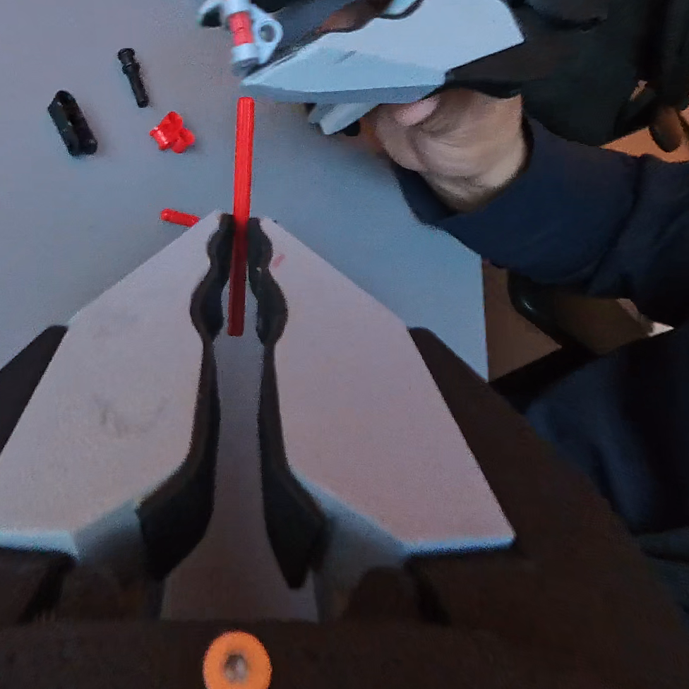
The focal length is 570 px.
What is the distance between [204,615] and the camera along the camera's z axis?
0.170m

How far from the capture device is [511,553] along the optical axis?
0.234 feet

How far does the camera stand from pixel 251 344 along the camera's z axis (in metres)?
0.215

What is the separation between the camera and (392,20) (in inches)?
6.38

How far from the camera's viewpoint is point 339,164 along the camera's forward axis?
0.303 metres

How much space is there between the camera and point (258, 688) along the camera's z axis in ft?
0.176

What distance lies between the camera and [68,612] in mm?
57

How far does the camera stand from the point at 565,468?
0.266ft

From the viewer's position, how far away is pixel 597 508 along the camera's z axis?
7.7cm
